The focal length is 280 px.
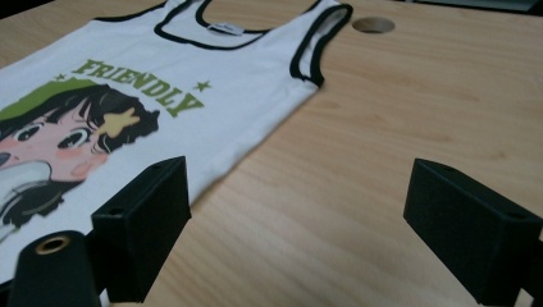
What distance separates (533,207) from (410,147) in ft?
0.237

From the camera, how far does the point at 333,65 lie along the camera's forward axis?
0.906 ft

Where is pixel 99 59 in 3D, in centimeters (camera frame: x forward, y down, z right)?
(32.2, -10.9, -20.0)

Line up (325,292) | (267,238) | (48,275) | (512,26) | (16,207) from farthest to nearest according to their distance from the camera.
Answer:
(512,26) > (16,207) > (267,238) > (325,292) > (48,275)

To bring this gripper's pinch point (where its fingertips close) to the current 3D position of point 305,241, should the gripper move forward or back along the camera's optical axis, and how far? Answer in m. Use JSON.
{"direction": "forward", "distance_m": 0.042}

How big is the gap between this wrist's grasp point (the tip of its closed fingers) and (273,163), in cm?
8.3

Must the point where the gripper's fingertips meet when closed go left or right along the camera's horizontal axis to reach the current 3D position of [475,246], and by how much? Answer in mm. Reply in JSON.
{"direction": "right", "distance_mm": 44}

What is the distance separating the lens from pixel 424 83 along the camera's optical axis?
24.4 centimetres

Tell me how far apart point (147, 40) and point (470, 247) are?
38.0cm

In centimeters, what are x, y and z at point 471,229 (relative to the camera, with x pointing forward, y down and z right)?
(7.2, 2.0, 5.2)

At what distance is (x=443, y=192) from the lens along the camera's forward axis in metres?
0.082

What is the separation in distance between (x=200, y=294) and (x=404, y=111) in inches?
7.64

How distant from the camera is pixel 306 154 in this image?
0.199 metres

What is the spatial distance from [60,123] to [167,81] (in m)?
0.099

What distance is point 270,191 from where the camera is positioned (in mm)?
179

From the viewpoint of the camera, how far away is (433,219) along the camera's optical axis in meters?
0.087

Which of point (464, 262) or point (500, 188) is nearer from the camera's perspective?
point (464, 262)

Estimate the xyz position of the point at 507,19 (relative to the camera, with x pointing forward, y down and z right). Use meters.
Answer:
(0.313, -0.151, 0.268)

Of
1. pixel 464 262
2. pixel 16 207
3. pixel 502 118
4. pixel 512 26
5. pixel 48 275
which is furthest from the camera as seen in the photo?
pixel 512 26

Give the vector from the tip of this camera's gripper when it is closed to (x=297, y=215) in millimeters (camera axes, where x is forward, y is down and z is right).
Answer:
(53, 31, 7)

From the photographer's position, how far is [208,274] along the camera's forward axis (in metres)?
0.146

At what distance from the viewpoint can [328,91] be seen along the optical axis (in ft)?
0.814

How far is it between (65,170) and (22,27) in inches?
14.91

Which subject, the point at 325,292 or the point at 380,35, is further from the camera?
the point at 380,35

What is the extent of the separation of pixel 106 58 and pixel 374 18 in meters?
0.326

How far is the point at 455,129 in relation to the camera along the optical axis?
20.4cm

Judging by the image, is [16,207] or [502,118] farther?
[502,118]
